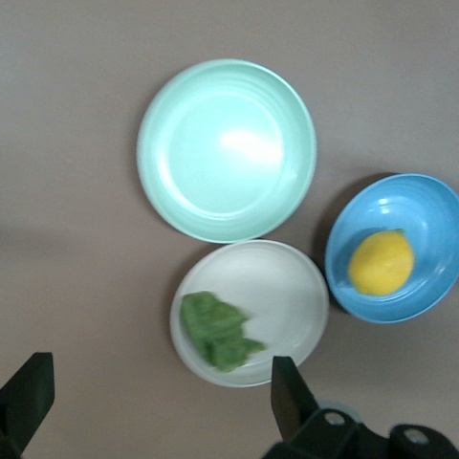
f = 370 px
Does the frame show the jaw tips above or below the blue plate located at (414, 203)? below
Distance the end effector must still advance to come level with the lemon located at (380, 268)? 26.7 centimeters
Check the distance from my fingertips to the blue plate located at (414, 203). 42.8 centimeters
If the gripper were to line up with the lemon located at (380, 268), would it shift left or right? right
